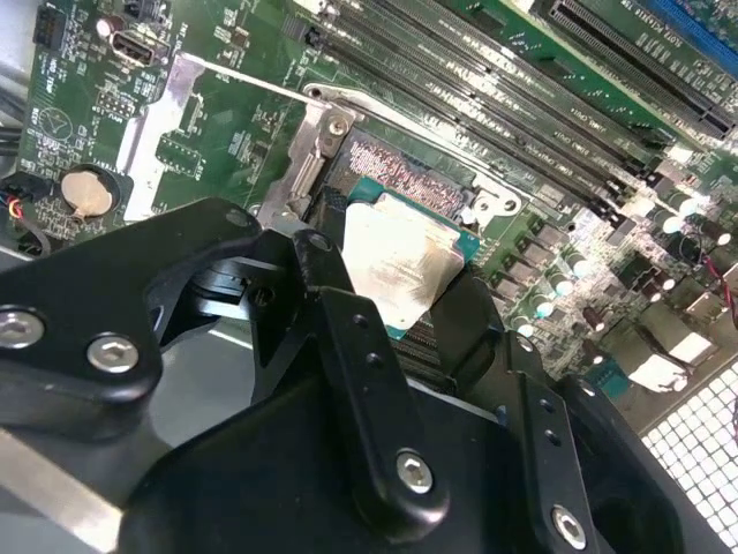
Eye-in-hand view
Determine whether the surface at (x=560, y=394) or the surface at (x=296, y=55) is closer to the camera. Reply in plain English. The surface at (x=560, y=394) is closest.
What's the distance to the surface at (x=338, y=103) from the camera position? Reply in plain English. About 173 mm.
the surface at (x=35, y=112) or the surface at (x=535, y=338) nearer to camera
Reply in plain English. The surface at (x=35, y=112) is closer to the camera.
